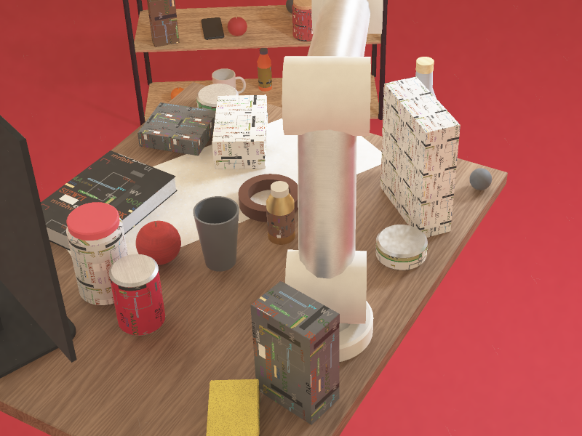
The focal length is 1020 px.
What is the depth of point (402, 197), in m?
1.755
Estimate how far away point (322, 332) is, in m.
1.338
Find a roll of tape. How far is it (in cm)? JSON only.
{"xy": [260, 186], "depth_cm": 184.0}
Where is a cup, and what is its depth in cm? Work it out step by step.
Location: (218, 235)
Edge pixels: (212, 196), (229, 268)
Apparent size = sqrt((229 - 212)^2 + (268 - 196)^2) = 74 px
Actual size ≈ 12.3 cm
Distance from the camera = focal length * actual size / apparent size = 1020 * 12.3 / 74 = 169.5 cm
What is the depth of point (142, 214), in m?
1.790
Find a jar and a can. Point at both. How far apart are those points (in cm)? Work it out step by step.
Jar: at (95, 248), depth ≈ 154.4 cm
Can: at (401, 247), depth ≈ 166.3 cm
Difference in the image plane ≈ 47.8 cm
Depth difference = 166.3 - 154.4 = 11.9 cm
Straight-line distance = sqrt(difference in the image plane^2 + depth difference^2) = sqrt(47.8^2 + 11.9^2) = 49.3 cm
